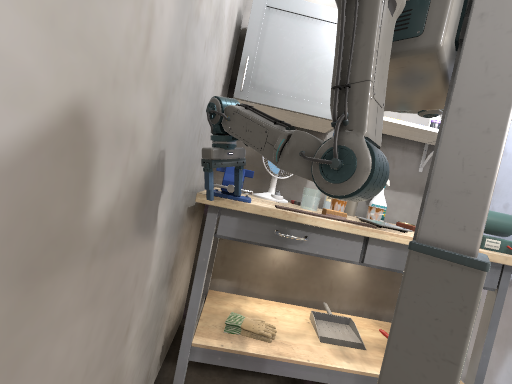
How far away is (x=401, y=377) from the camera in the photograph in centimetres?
45.3

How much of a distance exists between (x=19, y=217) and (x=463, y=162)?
63.3cm

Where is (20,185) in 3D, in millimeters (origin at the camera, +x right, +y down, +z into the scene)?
(-227, -6, 240)

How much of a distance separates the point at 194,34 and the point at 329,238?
2.857 feet

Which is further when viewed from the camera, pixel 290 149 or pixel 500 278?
pixel 500 278

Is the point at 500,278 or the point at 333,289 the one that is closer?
the point at 500,278

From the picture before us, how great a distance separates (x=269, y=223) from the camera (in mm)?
1040

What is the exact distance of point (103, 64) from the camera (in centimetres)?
32.5

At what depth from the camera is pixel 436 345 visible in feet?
1.396

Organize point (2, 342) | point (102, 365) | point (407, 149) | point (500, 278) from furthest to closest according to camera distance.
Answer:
1. point (407, 149)
2. point (500, 278)
3. point (102, 365)
4. point (2, 342)

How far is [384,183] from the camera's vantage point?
390 mm

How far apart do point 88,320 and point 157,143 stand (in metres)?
0.363

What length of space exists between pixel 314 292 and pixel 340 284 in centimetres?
18.1

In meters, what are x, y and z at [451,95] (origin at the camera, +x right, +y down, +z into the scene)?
(0.361, -0.178, 0.462)

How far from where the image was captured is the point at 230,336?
1.151m

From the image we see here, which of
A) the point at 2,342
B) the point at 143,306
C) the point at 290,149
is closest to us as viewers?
the point at 2,342

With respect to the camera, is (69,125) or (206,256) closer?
(69,125)

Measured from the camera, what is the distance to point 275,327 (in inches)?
49.86

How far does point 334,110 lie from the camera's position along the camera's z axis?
37.8cm

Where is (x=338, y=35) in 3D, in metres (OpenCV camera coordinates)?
(0.130, -0.247, 0.394)

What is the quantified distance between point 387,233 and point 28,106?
1.102 meters

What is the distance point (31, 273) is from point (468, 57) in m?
0.735

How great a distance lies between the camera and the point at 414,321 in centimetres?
44.9
